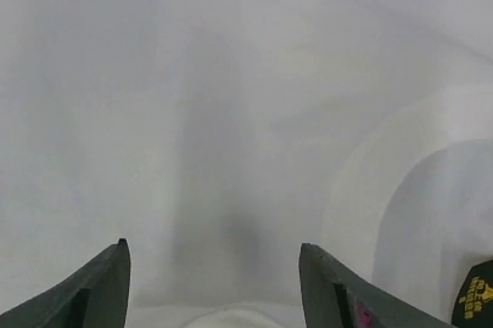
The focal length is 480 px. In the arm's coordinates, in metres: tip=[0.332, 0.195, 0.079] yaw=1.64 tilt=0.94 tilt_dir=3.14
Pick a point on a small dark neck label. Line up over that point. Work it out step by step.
Small dark neck label: at (479, 311)
Going straight down, the gripper lands at: (201, 247)
Error right in the image ~ 0.134 m
Error up in the image ~ -0.032 m
Image right, in the arm's axes = (cos(yaw), sin(yaw)) = (cos(1.64), sin(1.64)) = (-0.069, 0.998)
Image up, in the arm's axes = (-sin(yaw), cos(yaw)) = (-0.998, -0.069)
Move = error right * image right + error up * image up = 0.134 * (-0.069, 0.998) + (-0.032) * (-0.998, -0.069) = (0.023, 0.136) m
New position = tip + move = (0.332, 0.195) + (0.023, 0.136) = (0.355, 0.331) m
Length of the move = sqrt(0.023**2 + 0.136**2) = 0.138 m
Lined up to begin with (within 0.02 m)? 0.138 >= 0.02, so no
